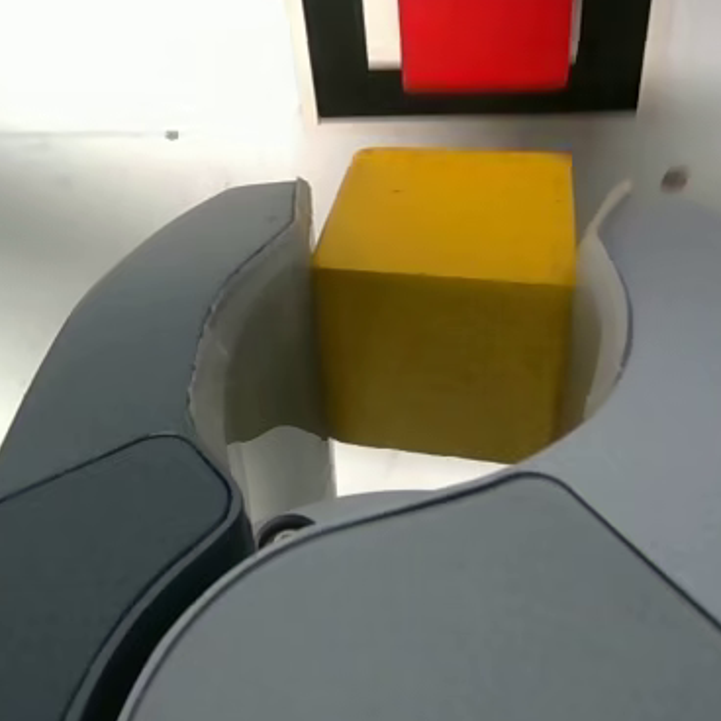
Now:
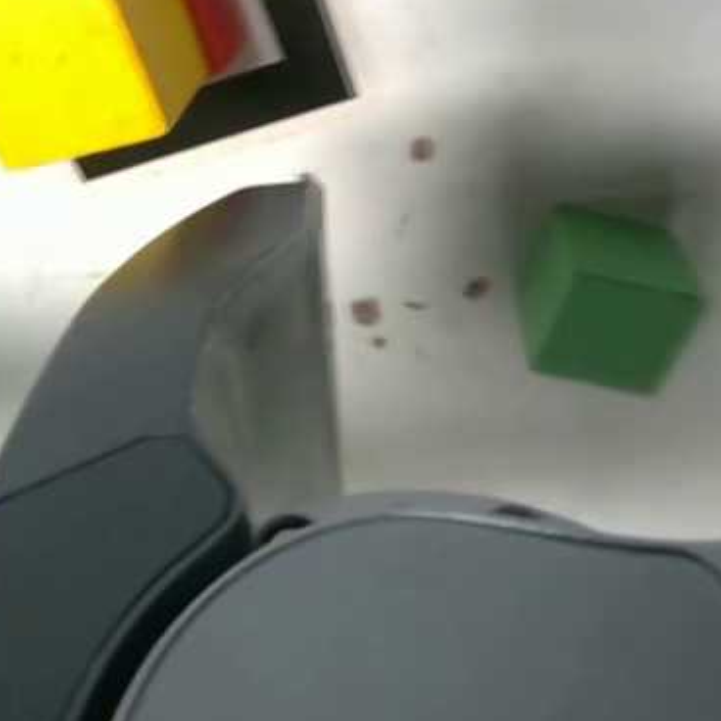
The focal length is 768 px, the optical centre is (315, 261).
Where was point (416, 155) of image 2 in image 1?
[666, 183]
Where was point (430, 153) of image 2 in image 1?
[680, 183]
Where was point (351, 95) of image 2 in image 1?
[631, 108]
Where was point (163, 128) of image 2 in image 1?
[561, 157]
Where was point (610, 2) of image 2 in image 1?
out of view
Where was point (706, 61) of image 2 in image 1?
out of view
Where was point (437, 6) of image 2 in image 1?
out of view
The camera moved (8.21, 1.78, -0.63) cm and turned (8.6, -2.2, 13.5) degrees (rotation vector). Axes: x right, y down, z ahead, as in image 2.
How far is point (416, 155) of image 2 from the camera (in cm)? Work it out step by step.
In image 1: (666, 183)
Lens distortion: small
Corrected for the turn = (666, 183) rotated by (-8.6, 2.2, -13.5) degrees = (683, 213)
Shift in x = 683 - 416 = 267 px
Pixels from centre = 683 - 315 = 368 px
Depth = (focal length * move right - pixels from centre * move ahead) / shift = (768 * 8.21 - 368 * (-0.63)) / 267 = (6305.28 - (-231.84)) / 267 = 6537.12 / 267 = 24.5 cm
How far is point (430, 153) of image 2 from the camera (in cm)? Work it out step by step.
In image 1: (680, 183)
Lens distortion: small
Corrected for the turn = (680, 183) rotated by (-8.6, 2.2, -13.5) degrees = (697, 210)
Shift in x = 697 - 430 = 267 px
Pixels from centre = 697 - 315 = 382 px
Depth = (focal length * move right - pixels from centre * move ahead) / shift = (768 * 8.21 - 382 * (-0.63)) / 267 = (6305.28 - (-240.66)) / 267 = 6545.94 / 267 = 24.5 cm
